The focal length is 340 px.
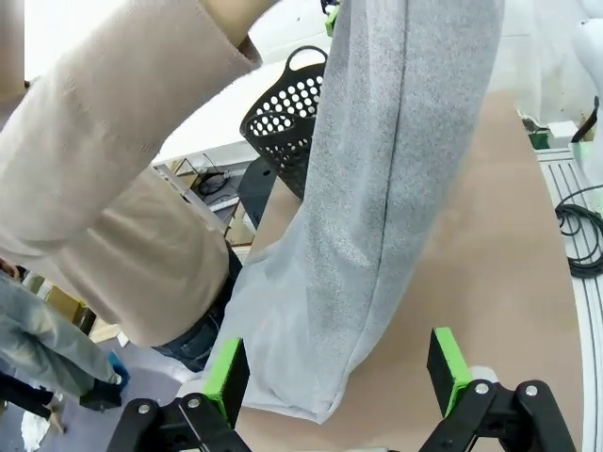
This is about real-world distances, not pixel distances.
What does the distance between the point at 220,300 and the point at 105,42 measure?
0.608 meters

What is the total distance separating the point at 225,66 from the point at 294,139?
1.340 feet

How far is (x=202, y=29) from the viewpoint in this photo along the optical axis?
131 millimetres

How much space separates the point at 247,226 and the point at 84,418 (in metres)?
1.661

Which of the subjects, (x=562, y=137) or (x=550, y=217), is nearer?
(x=550, y=217)

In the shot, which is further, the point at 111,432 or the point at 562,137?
the point at 111,432

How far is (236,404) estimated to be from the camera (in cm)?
11.1

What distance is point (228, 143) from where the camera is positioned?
1051 mm

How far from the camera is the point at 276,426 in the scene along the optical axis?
1.456 ft

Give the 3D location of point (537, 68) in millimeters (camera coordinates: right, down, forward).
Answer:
(1211, -825, 1290)

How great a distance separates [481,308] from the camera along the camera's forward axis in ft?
1.420

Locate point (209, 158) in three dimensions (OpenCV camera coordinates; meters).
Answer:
(-0.697, -0.554, 2.535)

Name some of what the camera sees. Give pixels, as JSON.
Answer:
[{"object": "black cable", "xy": [579, 236]}]

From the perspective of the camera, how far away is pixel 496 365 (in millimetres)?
374

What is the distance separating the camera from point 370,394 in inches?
16.74

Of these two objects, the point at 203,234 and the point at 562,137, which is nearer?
the point at 203,234

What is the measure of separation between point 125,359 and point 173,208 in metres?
1.773

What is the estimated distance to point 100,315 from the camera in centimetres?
52.5
